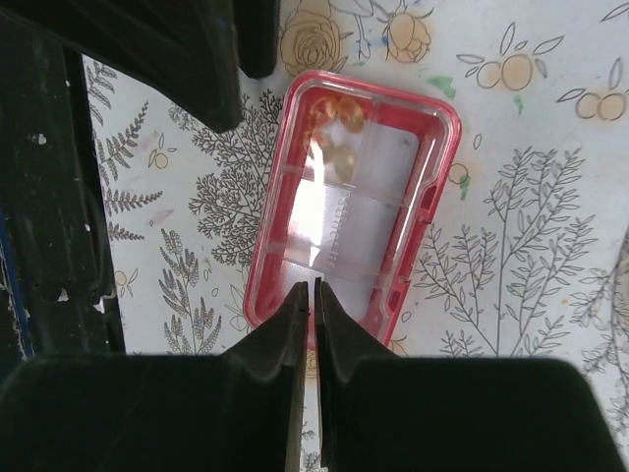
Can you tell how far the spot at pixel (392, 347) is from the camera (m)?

0.187

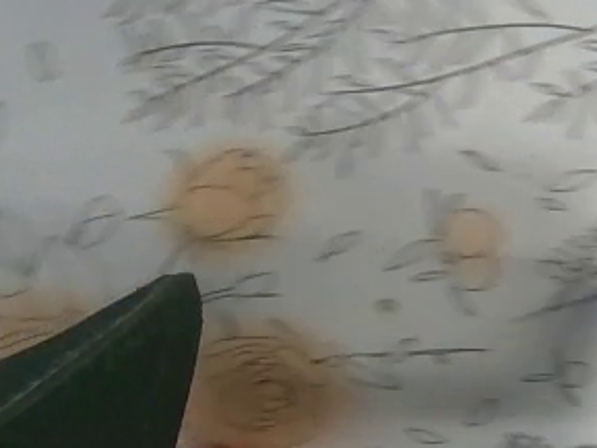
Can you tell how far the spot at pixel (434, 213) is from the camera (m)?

0.149

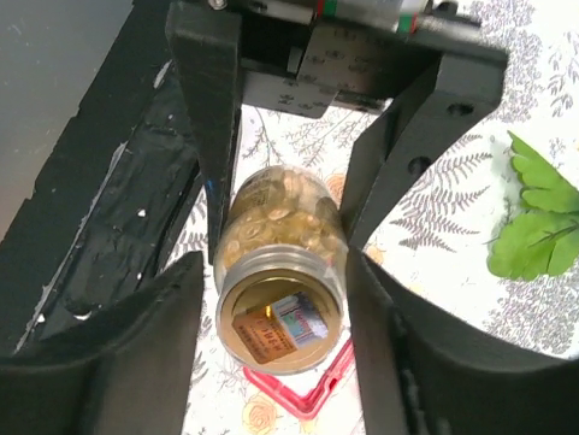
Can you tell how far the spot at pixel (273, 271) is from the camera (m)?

0.139

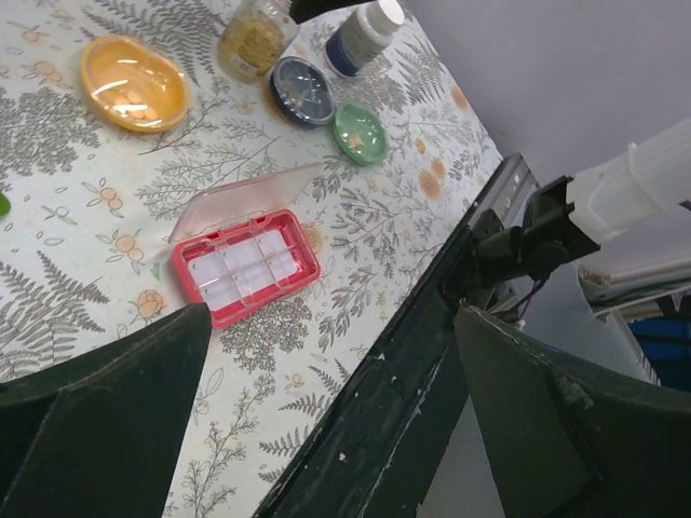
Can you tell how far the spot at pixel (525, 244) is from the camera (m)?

0.468

